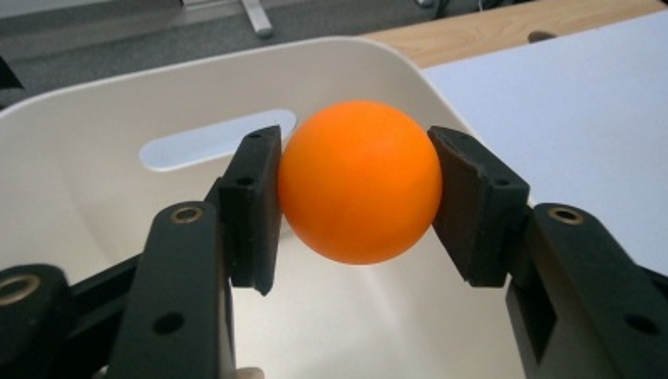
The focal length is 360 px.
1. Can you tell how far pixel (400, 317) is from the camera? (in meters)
0.240 m
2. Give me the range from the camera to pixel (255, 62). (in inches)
6.6 in
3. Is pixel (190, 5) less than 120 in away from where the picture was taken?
Yes
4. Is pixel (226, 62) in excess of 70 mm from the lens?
Yes
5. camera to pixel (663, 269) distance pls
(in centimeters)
28.4 cm
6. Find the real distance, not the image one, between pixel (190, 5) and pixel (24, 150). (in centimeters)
168.2 cm
